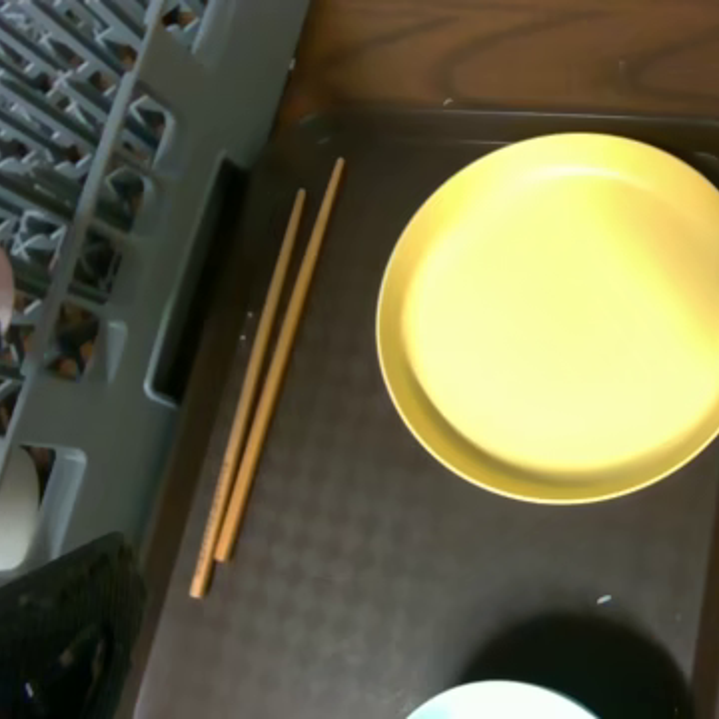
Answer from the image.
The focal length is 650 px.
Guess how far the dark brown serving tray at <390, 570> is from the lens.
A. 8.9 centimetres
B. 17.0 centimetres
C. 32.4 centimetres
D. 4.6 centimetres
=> C
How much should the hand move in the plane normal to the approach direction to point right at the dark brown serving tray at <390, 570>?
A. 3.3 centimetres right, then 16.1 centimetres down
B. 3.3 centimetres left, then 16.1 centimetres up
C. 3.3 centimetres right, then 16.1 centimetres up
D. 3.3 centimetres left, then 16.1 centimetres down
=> D
